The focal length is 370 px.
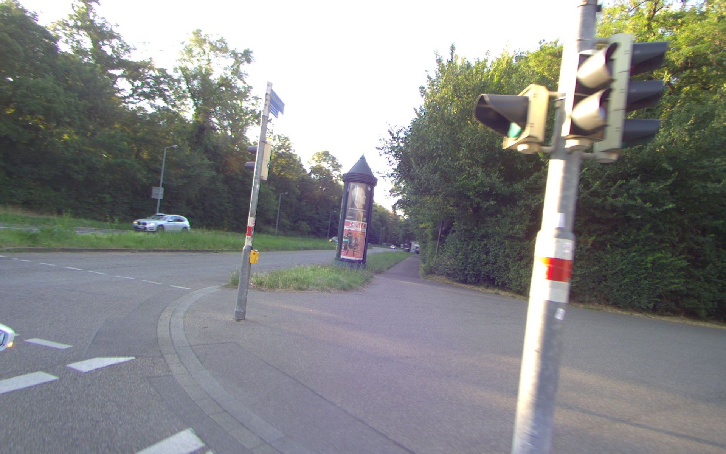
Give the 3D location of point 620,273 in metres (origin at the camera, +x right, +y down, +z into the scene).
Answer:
(9.01, 1.22, 13.12)

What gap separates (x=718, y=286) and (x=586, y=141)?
15.6m

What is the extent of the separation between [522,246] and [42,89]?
27857mm

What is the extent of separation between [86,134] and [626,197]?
34063mm

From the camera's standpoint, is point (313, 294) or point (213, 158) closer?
point (313, 294)

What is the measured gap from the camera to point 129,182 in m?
32.5

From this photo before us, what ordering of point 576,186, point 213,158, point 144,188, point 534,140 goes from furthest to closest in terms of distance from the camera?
point 213,158 → point 144,188 → point 576,186 → point 534,140

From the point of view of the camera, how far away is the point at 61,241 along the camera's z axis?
40.0 ft

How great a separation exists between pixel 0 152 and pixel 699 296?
39.6 m

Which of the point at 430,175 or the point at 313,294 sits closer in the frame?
the point at 313,294

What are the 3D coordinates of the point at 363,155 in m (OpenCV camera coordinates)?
(-0.07, -3.73, 17.79)

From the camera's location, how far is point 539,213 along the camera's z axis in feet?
53.8

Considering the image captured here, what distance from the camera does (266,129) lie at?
19.9 feet

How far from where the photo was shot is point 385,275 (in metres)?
18.5

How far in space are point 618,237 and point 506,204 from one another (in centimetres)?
415

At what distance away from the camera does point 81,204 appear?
30456 mm

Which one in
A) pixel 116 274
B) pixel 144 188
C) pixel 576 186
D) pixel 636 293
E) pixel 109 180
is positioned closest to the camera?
pixel 116 274

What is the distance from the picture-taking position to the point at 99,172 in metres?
28.8

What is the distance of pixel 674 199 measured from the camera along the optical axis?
1249cm

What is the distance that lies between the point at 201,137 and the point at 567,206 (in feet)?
130

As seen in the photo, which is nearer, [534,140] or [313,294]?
[534,140]

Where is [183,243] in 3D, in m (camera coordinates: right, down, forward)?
(-8.87, 0.32, 18.24)

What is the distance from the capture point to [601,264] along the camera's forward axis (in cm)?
1328
